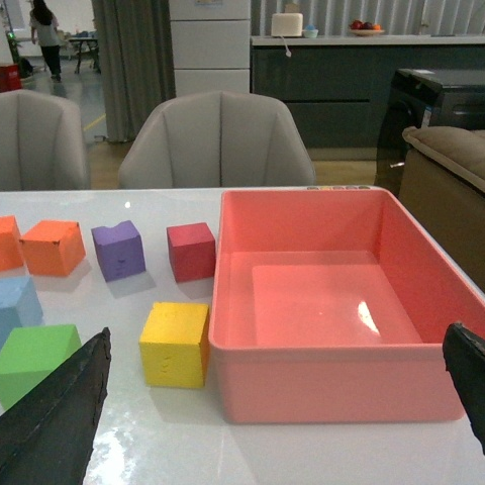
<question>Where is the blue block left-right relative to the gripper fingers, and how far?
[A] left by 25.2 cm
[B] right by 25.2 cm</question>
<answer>[A] left by 25.2 cm</answer>
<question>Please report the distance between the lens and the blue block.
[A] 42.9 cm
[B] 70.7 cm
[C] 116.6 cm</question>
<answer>[A] 42.9 cm</answer>
